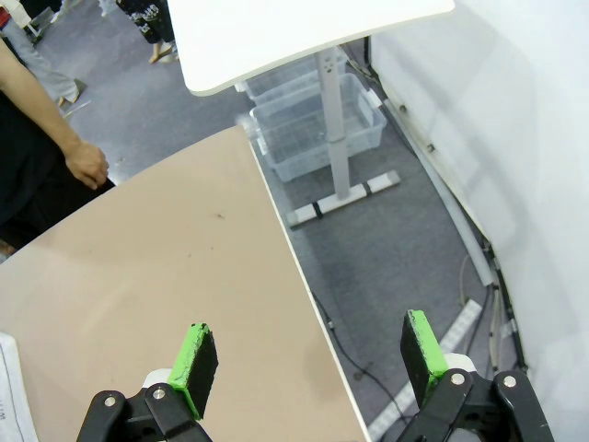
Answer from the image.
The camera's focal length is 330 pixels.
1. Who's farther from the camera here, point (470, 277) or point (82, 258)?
point (470, 277)
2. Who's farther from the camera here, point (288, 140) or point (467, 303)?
point (288, 140)
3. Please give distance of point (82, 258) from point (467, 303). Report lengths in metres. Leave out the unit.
1.23
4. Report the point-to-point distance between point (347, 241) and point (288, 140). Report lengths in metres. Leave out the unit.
0.51
